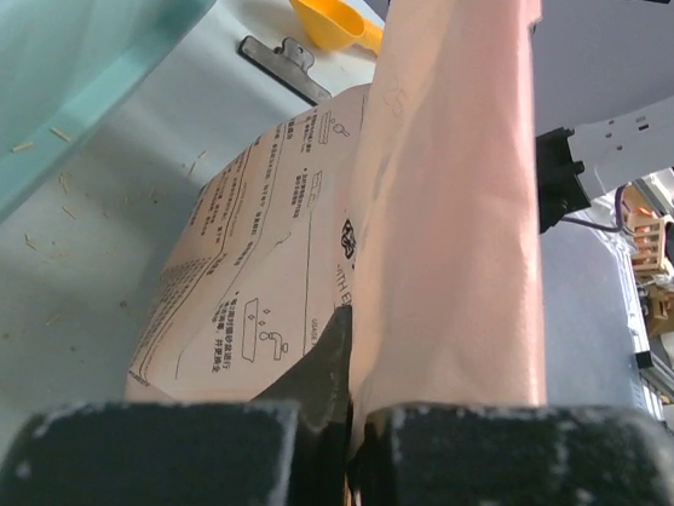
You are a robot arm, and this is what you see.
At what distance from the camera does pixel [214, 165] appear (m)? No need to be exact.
0.36
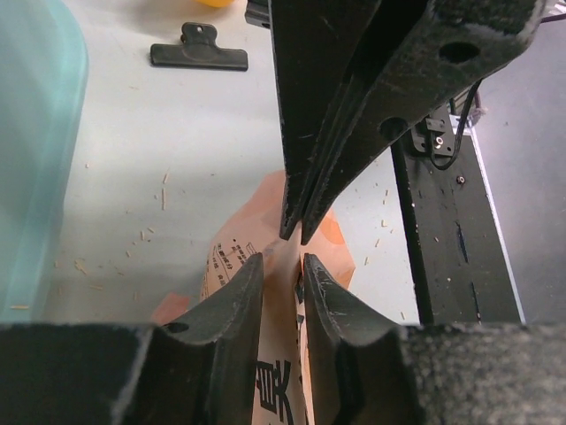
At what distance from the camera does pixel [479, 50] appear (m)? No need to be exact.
0.07
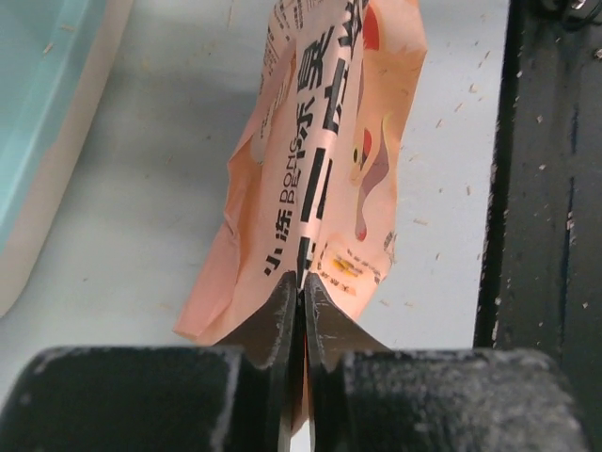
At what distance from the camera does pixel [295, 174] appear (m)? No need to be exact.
0.14
